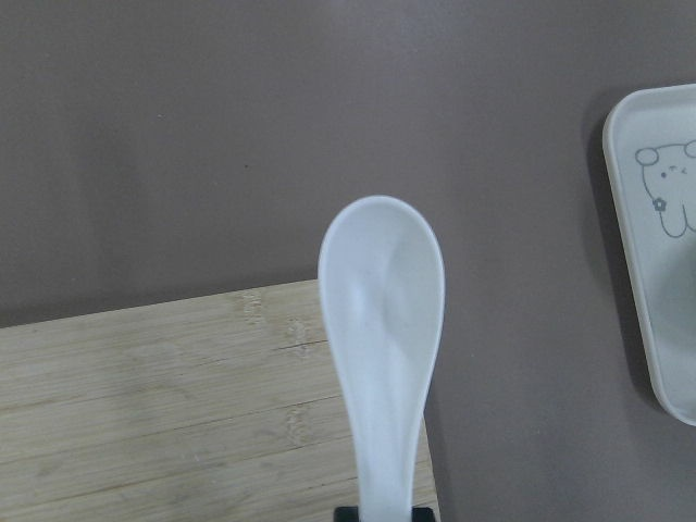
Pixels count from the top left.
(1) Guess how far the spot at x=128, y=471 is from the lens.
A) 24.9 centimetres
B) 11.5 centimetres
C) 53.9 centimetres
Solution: A) 24.9 centimetres
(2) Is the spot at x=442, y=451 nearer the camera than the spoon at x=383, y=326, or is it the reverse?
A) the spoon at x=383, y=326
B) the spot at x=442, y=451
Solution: A) the spoon at x=383, y=326
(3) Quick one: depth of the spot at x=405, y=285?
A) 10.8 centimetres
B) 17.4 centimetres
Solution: B) 17.4 centimetres
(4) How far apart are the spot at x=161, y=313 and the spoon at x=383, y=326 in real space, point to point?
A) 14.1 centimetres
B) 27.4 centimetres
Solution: A) 14.1 centimetres
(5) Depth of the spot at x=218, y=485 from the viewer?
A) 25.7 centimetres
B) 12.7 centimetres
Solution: A) 25.7 centimetres
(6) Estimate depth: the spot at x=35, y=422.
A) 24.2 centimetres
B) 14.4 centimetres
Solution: A) 24.2 centimetres
